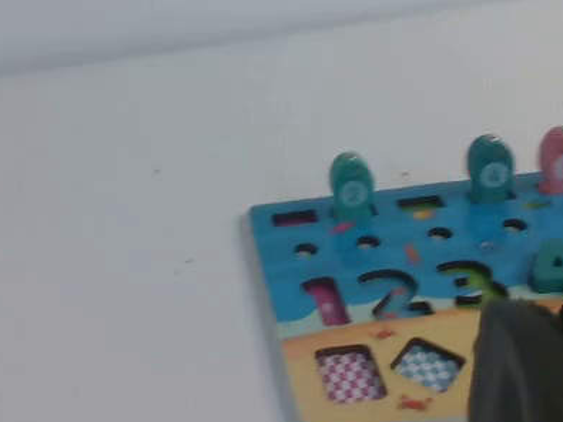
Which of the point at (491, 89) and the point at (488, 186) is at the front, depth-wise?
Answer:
point at (488, 186)
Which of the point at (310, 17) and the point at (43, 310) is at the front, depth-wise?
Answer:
point at (43, 310)
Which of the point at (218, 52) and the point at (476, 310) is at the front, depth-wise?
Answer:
point at (476, 310)
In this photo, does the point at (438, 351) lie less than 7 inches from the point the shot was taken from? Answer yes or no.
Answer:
No.
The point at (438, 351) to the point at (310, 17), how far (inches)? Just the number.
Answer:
17.7
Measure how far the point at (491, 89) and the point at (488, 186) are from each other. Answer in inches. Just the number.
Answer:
6.9
